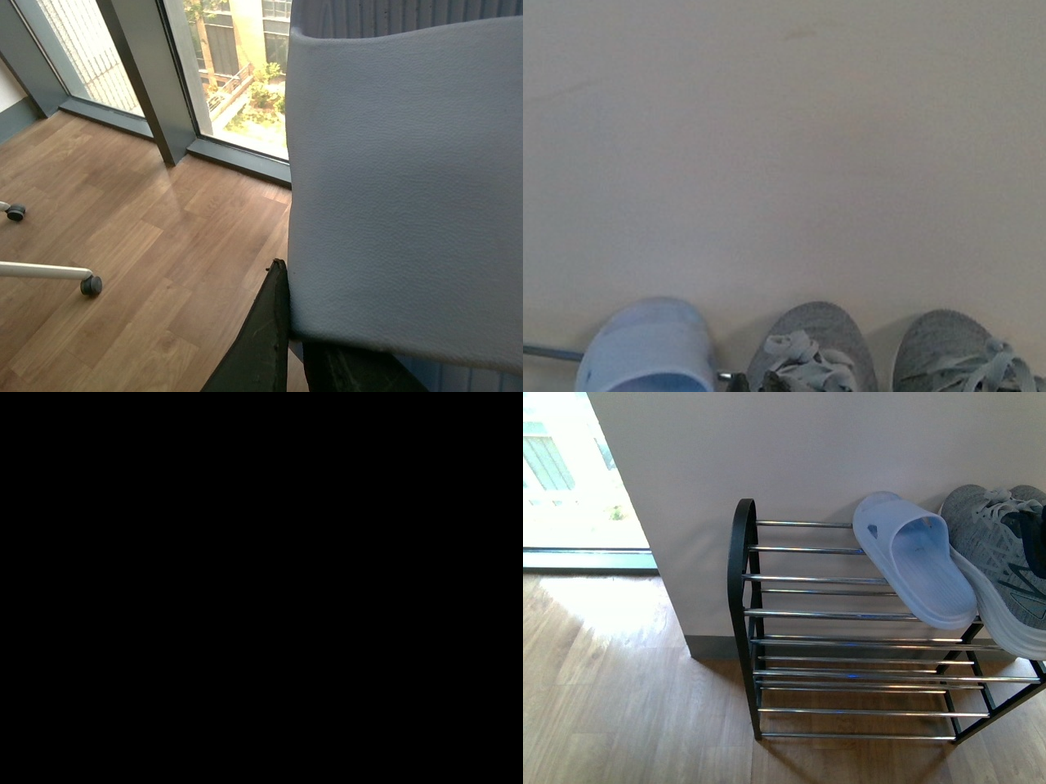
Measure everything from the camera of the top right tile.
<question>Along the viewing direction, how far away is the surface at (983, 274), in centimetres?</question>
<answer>Around 44.3 centimetres</answer>
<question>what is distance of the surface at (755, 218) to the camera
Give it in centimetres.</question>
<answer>Around 43.3 centimetres</answer>
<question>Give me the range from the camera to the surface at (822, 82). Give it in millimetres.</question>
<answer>Around 386 millimetres</answer>
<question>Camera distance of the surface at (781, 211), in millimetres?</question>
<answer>Around 429 millimetres</answer>
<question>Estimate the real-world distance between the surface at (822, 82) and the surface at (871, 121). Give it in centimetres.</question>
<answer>Around 4.1 centimetres</answer>
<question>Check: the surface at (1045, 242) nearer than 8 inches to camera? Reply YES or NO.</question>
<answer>NO</answer>
